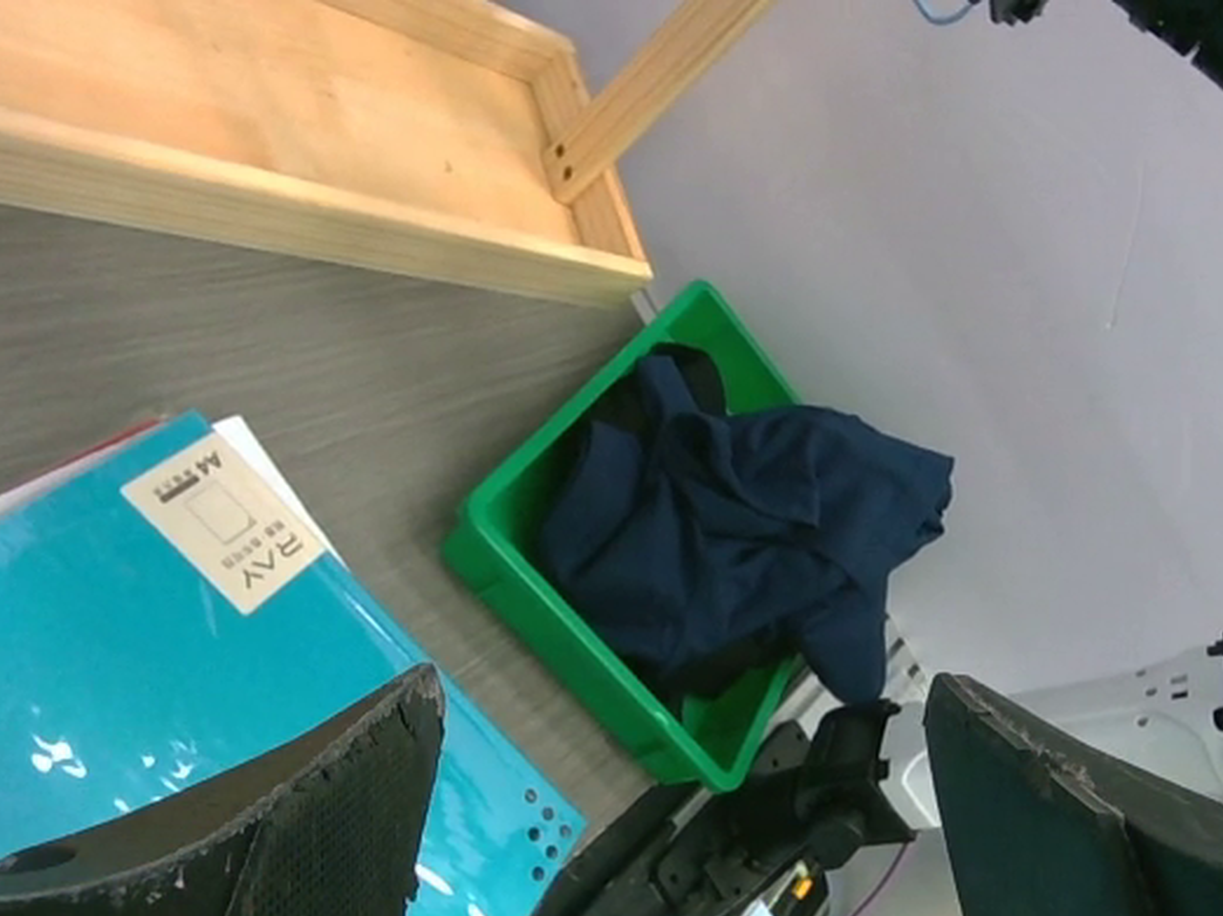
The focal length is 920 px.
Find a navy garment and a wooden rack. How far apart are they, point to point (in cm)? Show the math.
Navy garment: at (704, 532), depth ~ 59.8 cm
Wooden rack: at (422, 139), depth ~ 67.6 cm
Difference in the image plane ~ 36.1 cm
Depth difference = 67.6 - 59.8 = 7.8 cm
Distance = sqrt(difference in the image plane**2 + depth difference**2) = sqrt(36.1**2 + 7.8**2) = 36.9 cm
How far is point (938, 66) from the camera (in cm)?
69.7
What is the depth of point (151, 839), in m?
0.079
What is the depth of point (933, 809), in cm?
54.2
